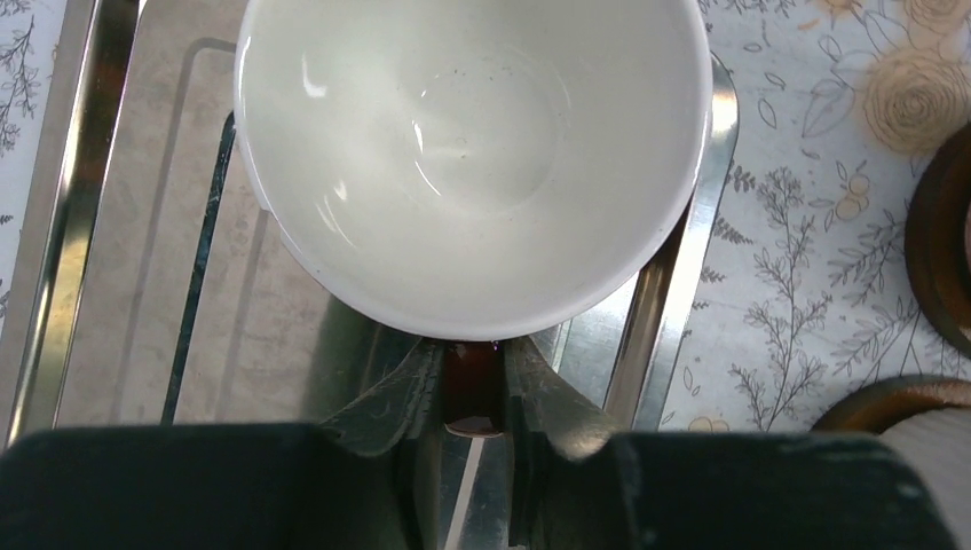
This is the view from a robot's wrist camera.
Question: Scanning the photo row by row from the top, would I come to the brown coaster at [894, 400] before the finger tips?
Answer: nope

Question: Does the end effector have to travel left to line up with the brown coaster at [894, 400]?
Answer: nope

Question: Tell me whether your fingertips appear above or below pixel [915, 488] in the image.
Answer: above

